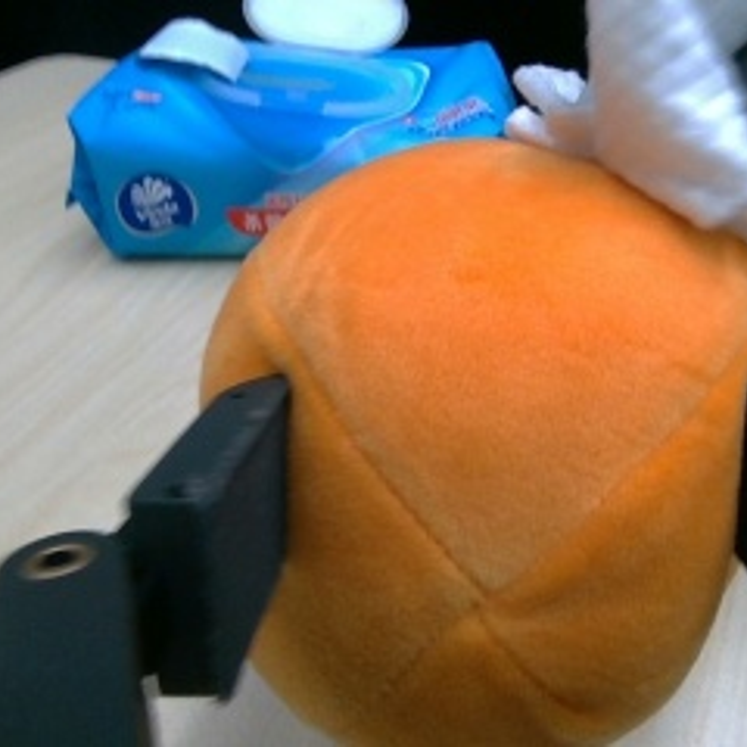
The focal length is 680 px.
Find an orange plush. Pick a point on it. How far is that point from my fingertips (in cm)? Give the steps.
Where the fingertips would meet: at (505, 418), depth ≈ 11.4 cm
Orange plush: at (518, 334), depth ≈ 8.0 cm
Ahead = object depth − fingertip depth = 8.0 − 11.4 = -3.4 cm
Right of the fingertips ≈ -0.1 cm
Down from the fingertips ≈ -1.2 cm
Straight-line distance = √(ahead² + right² + down²) = √((-3.4)² + (-0.1)² + (-1.2)²) = 3.6 cm
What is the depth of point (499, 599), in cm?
7.7
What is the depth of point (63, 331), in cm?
28.1
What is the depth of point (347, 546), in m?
0.082
